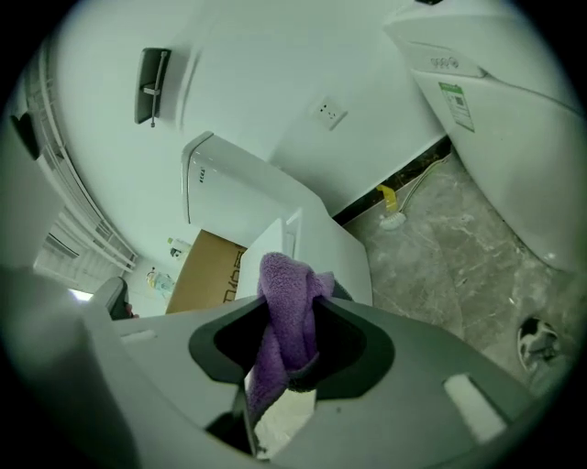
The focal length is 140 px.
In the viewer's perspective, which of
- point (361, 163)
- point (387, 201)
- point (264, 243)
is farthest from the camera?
point (387, 201)

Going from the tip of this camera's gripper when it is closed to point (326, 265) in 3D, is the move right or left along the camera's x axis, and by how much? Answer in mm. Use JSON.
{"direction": "right", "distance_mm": 92}

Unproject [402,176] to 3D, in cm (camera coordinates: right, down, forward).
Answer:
(46.0, -22.8, 48.2)

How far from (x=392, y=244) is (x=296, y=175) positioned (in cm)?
48.1

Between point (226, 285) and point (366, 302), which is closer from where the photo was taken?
point (366, 302)

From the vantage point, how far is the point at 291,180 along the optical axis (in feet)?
1.353

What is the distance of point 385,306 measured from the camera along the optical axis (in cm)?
40.5

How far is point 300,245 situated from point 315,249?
51mm

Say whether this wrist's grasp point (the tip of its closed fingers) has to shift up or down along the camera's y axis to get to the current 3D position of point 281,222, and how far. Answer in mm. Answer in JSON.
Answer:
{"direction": "up", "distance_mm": 72}

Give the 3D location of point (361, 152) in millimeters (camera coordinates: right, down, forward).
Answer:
(252, -288, 447)

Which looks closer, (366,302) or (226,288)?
(366,302)

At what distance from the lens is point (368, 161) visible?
0.471 m

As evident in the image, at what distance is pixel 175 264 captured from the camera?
6.769ft

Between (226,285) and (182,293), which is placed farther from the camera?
(226,285)

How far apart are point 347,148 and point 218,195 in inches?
18.05

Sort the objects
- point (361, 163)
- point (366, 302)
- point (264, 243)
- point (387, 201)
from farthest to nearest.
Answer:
point (387, 201), point (361, 163), point (366, 302), point (264, 243)

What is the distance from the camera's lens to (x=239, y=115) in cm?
38.1

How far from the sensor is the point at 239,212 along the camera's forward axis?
40.5 centimetres

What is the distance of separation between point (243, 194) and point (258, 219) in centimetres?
9.9

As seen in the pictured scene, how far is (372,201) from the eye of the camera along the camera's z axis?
0.615 m

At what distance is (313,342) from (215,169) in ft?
1.184

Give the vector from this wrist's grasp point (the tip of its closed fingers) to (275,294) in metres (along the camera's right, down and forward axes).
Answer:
(-0.005, -0.012, -0.023)

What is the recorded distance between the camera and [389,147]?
1.345ft

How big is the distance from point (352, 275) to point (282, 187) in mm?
354

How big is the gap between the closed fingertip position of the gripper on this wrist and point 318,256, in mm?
252

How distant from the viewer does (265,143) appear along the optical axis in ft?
1.519

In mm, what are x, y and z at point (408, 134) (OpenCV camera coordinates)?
(406, -340, 349)
